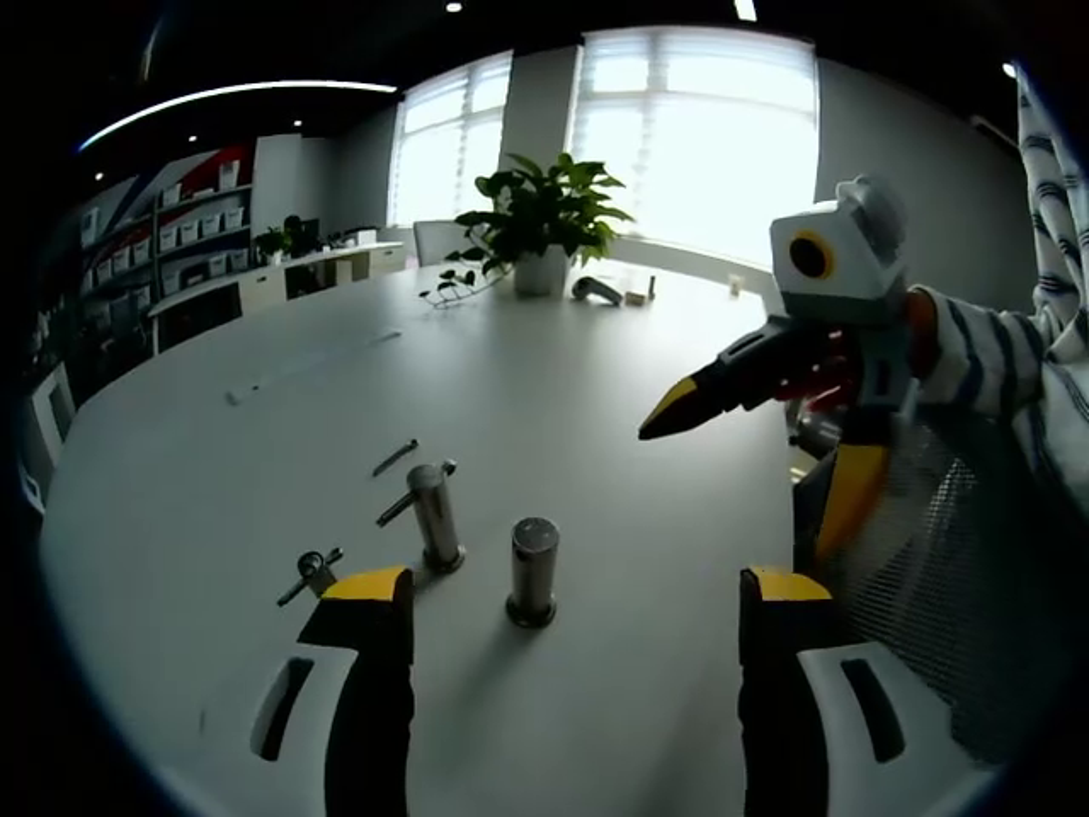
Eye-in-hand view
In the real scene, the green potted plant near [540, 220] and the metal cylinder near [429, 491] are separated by 0.743 meters, point to point.
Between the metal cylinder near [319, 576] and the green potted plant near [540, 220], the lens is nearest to the metal cylinder.
